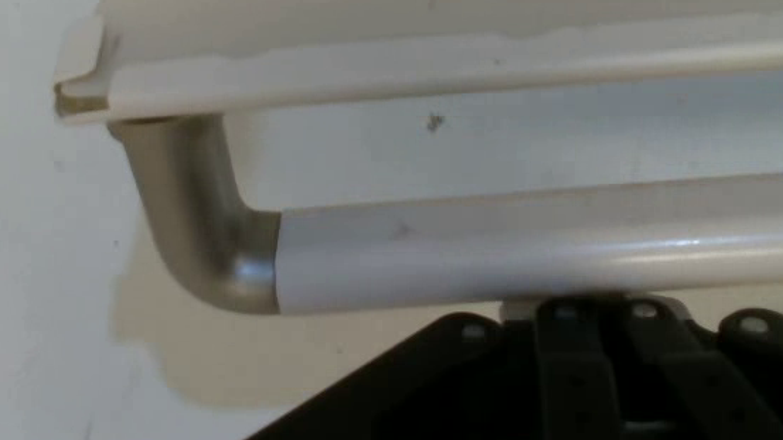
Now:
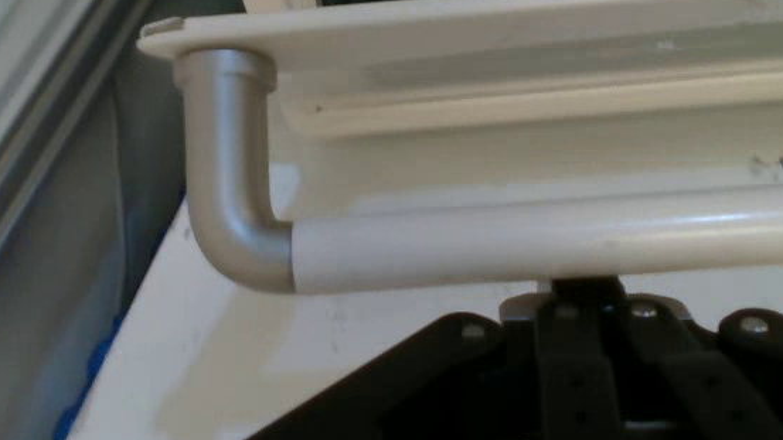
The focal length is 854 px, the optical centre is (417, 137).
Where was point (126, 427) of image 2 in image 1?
[0, 86]
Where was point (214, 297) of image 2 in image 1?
out of view
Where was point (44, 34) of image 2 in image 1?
out of view
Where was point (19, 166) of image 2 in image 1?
out of view
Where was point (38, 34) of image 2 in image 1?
out of view
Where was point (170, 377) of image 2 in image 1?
[53, 30]
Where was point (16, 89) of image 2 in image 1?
out of view
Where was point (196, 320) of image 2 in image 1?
out of view
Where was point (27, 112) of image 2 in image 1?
out of view
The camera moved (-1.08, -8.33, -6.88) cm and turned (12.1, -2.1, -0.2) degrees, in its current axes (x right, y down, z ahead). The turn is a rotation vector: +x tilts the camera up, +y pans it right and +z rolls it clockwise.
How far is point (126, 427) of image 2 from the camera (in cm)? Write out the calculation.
Match in image 1: (0, 86)
Lens distortion: small
Corrected for the turn = (0, 86) rotated by (-12.1, 2.1, 0.2) degrees = (34, 265)
Shift in y = 265 - 427 = -162 px
Pixels from centre = 265 - 137 = 128 px
Depth = (focal length * move down - pixels from centre * move ahead) / shift = (854 * (-8.33) - 128 * (-6.88)) / (-162) = (-7113.82 - (-880.64)) / (-162) = -6233.18 / (-162) = 38.5 cm
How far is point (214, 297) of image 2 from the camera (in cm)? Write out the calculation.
Match in image 1: out of view, so can't triangulate
Depth ≈ 42.3 cm
